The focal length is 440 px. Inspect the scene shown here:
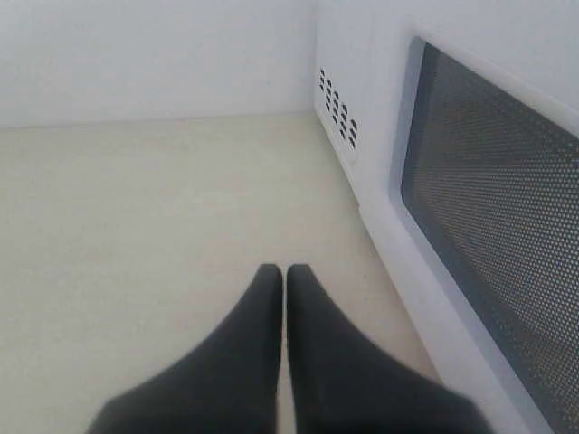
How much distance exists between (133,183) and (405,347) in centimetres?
34.8

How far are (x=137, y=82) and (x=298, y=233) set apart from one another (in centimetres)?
34.3

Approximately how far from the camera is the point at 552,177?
18.7 cm

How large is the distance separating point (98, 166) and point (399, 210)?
0.378 metres

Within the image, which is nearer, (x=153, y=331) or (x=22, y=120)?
(x=153, y=331)

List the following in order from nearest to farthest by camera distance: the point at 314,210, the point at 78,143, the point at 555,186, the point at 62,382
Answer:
the point at 555,186
the point at 62,382
the point at 314,210
the point at 78,143

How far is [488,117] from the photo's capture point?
0.741ft

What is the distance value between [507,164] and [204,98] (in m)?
0.497

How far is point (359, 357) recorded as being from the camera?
7.0 cm

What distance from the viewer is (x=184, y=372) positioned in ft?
0.214

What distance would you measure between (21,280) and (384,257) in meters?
0.314

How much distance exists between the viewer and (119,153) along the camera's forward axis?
1.896 feet

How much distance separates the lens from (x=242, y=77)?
2.067 feet

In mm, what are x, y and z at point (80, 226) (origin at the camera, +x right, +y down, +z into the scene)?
(-208, 30, 448)

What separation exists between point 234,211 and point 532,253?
1.027 ft

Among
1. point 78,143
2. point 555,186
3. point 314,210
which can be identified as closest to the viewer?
point 555,186

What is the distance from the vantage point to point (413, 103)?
1.037ft

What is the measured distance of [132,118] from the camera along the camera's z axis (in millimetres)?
647

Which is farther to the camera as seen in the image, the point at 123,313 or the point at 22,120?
the point at 22,120

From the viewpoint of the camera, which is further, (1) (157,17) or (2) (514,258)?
(1) (157,17)

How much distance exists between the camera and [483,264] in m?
0.243

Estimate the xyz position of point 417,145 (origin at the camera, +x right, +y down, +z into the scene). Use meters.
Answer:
(0.091, -0.037, 0.314)

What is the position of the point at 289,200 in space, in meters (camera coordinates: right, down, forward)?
(0.001, 0.004, 0.483)
